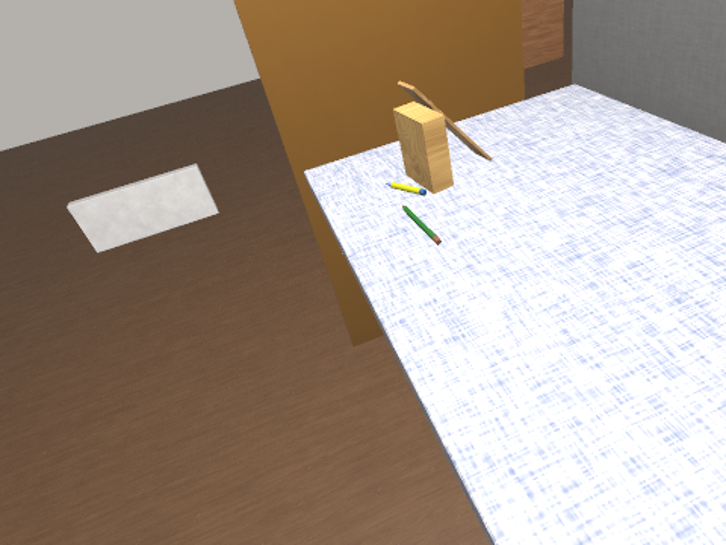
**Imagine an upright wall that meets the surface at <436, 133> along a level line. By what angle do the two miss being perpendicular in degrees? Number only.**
90

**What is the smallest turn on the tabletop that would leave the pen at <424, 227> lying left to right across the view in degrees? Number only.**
70

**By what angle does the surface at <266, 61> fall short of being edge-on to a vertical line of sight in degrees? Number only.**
0

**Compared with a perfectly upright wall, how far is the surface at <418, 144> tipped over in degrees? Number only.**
1

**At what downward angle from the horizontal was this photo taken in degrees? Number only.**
35

